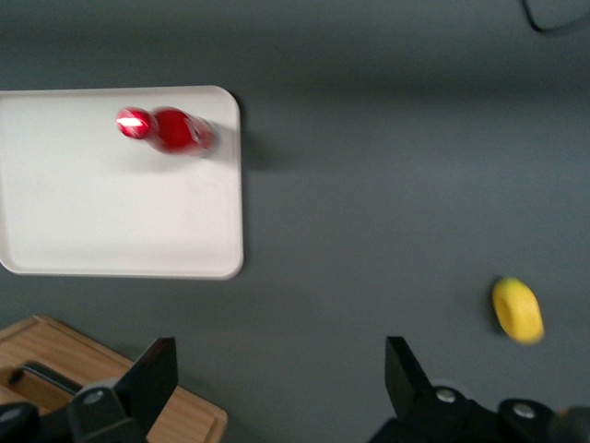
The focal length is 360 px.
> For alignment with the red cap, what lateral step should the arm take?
Left: 15 cm.
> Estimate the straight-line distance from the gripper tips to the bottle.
30 cm.
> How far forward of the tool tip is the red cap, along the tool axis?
21 cm.
